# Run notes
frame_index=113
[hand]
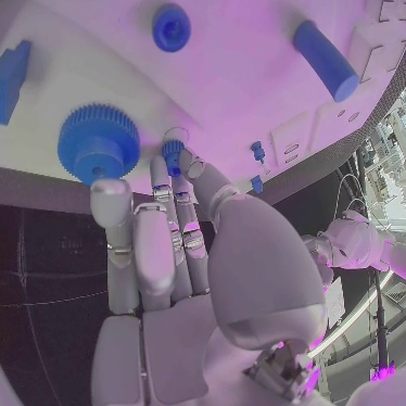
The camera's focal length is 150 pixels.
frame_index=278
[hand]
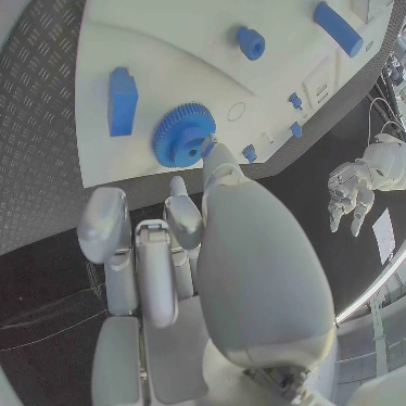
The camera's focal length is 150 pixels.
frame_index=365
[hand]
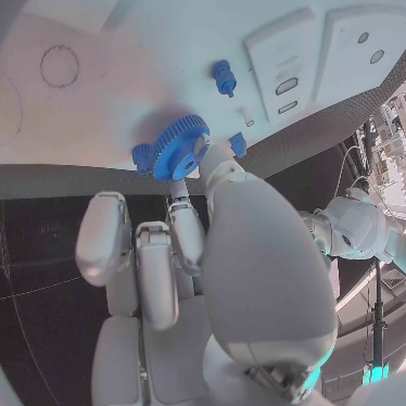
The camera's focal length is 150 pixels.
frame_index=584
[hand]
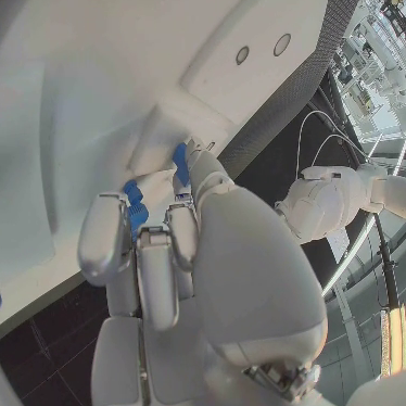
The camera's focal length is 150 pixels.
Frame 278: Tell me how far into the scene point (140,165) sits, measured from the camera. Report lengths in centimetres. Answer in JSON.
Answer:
{"estimate_cm": 14.4}
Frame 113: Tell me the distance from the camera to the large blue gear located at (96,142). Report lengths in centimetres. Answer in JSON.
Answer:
{"estimate_cm": 7.7}
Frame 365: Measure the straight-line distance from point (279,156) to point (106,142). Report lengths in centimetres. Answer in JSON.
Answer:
{"estimate_cm": 39.1}
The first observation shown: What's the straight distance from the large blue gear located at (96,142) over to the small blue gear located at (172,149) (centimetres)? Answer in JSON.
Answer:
{"estimate_cm": 6.2}
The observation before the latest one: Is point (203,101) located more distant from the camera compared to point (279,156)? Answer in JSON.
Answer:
{"estimate": false}
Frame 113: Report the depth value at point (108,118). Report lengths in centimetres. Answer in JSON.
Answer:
{"estimate_cm": 7.4}
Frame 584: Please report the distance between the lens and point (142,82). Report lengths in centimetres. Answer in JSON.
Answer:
{"estimate_cm": 6.7}
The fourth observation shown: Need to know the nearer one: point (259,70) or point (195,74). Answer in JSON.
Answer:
{"estimate": "point (195,74)"}
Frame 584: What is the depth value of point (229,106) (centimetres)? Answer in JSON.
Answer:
{"estimate_cm": 13.5}
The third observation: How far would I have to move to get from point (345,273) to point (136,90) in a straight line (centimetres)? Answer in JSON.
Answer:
{"estimate_cm": 150.9}
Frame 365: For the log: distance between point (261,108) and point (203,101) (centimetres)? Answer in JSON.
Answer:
{"estimate_cm": 7.8}
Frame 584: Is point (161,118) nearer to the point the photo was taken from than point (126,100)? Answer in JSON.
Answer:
{"estimate": false}
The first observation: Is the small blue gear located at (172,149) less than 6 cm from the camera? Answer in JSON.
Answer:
{"estimate": false}
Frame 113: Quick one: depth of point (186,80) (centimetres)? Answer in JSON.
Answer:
{"estimate_cm": 7.0}
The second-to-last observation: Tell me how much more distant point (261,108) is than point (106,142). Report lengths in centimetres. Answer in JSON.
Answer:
{"estimate_cm": 3.4}
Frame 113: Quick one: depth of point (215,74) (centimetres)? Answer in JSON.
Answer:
{"estimate_cm": 7.2}
